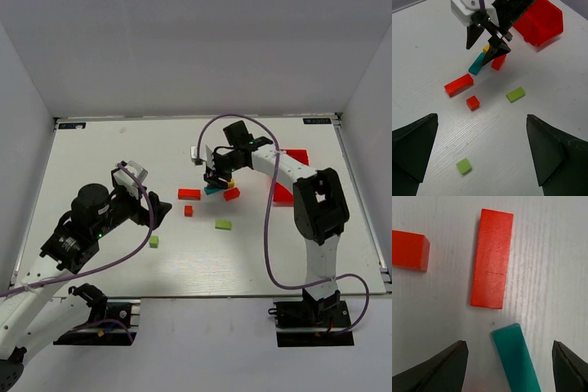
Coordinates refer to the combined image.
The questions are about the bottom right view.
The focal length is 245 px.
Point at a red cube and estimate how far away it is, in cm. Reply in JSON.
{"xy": [407, 249], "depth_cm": 17.7}
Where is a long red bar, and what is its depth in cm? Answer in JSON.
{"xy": [491, 259], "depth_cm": 18.8}
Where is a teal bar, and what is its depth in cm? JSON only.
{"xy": [517, 366], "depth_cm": 21.1}
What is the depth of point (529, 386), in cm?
21.4
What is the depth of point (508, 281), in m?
0.215
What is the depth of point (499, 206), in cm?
20.8
